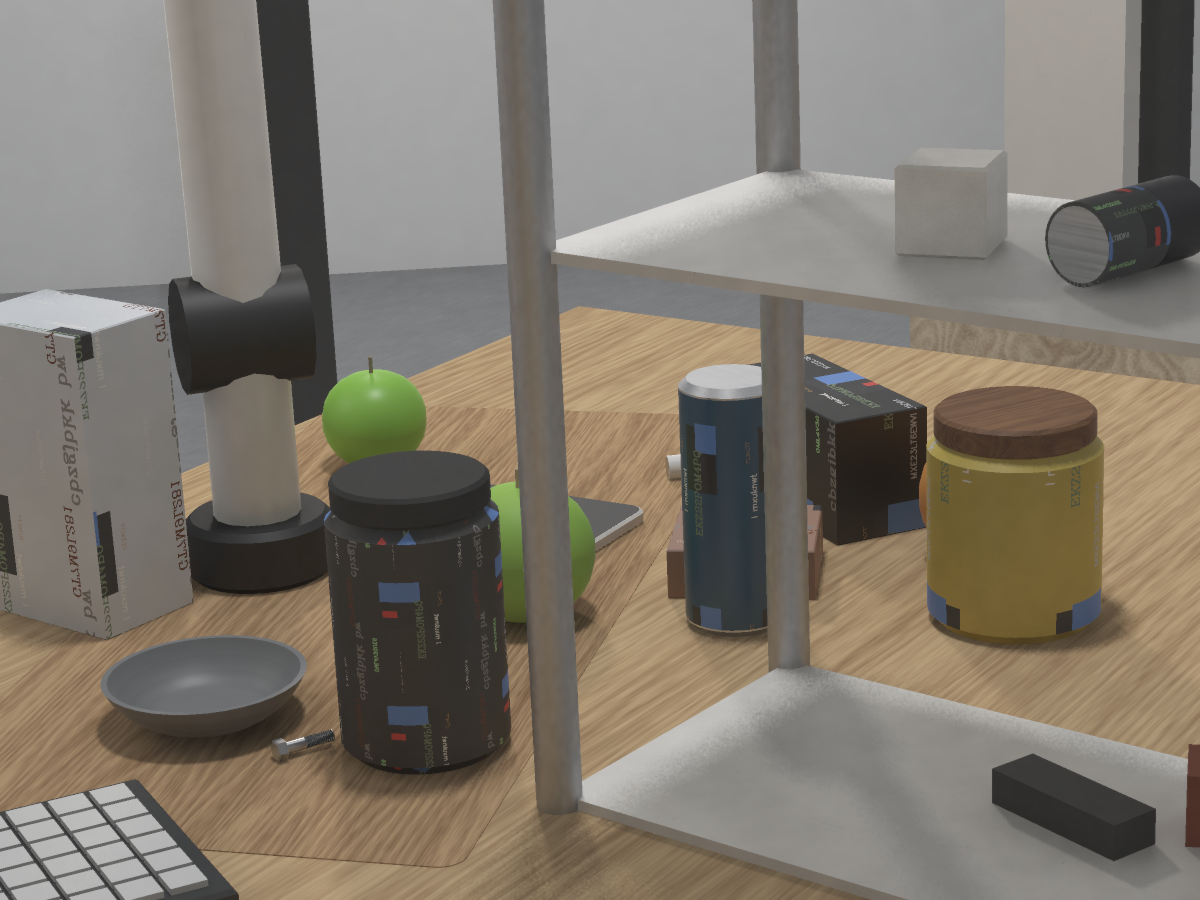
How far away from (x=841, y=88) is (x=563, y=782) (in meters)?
3.832

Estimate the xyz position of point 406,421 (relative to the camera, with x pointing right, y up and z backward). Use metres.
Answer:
(-0.120, 0.018, -1.620)

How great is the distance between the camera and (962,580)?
1.324 meters

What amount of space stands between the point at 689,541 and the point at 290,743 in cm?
24.3

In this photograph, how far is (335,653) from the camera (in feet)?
3.982

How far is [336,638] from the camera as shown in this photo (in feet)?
3.959

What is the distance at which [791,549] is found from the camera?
1.278m

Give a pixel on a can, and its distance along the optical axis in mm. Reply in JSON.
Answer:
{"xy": [723, 499], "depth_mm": 1327}

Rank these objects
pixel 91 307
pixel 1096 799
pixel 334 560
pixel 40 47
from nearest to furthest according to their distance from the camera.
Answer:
1. pixel 1096 799
2. pixel 334 560
3. pixel 91 307
4. pixel 40 47

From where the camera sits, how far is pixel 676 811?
114.9 centimetres

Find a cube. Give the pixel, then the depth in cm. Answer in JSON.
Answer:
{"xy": [951, 203], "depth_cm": 103.8}

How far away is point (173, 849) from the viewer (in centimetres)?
110.6

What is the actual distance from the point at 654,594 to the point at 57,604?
321mm

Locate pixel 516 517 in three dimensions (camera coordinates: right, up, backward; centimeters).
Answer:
(-4.3, -3.5, -135.0)

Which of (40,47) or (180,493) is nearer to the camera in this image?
(180,493)

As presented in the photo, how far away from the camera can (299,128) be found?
3.261m

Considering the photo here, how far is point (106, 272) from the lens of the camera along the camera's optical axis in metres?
4.875

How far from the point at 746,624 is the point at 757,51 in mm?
308

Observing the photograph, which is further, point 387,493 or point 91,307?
point 91,307
